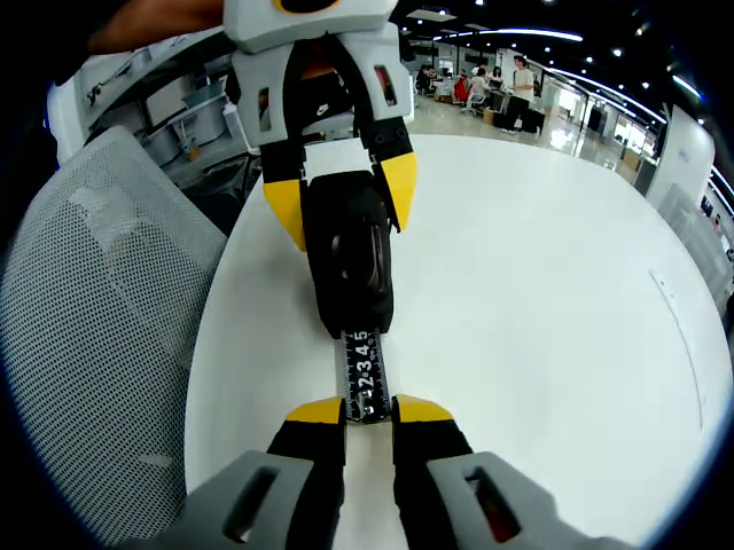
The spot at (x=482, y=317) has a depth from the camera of 0.16 metres.
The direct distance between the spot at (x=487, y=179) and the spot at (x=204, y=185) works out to 1.52 metres.
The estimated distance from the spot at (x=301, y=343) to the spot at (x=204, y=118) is 1.30 metres.
